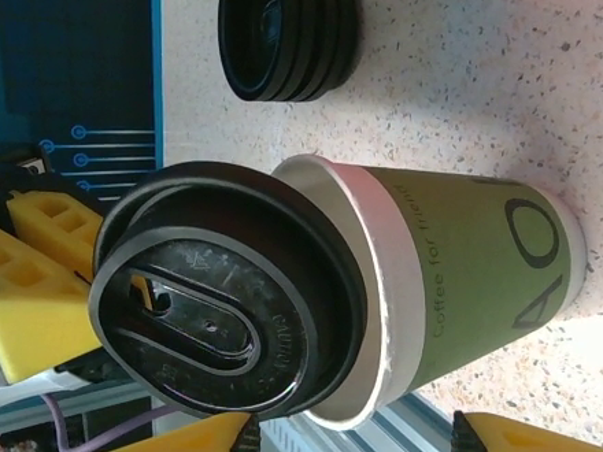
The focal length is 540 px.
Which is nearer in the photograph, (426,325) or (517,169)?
(426,325)

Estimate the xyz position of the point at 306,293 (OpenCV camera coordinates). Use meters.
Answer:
(0.001, 0.017, 0.134)

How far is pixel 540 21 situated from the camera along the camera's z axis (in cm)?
21.1

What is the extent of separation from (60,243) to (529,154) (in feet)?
0.61

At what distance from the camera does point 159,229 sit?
0.14m

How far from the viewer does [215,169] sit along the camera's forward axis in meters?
0.15

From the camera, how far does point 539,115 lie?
21.5 centimetres

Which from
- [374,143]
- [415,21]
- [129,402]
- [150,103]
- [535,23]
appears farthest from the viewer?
[129,402]

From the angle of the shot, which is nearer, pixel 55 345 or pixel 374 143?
pixel 55 345

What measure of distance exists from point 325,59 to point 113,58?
503mm

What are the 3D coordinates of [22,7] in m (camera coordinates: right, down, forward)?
(-0.326, -0.257, 0.661)

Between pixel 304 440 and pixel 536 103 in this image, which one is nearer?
pixel 536 103

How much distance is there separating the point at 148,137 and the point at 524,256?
0.67 meters

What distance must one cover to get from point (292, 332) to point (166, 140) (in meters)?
0.59

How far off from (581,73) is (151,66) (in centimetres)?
65.1

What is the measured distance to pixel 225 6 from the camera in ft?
1.13

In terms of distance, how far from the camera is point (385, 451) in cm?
33.3

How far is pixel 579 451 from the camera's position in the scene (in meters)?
0.07

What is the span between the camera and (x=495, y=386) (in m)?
0.25

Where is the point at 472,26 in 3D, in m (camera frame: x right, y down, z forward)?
(0.079, -0.092, 0.243)

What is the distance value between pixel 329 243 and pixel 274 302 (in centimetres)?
2.1

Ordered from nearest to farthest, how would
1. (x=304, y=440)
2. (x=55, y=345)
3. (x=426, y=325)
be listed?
(x=426, y=325), (x=55, y=345), (x=304, y=440)

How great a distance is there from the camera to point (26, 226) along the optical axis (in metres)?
0.20
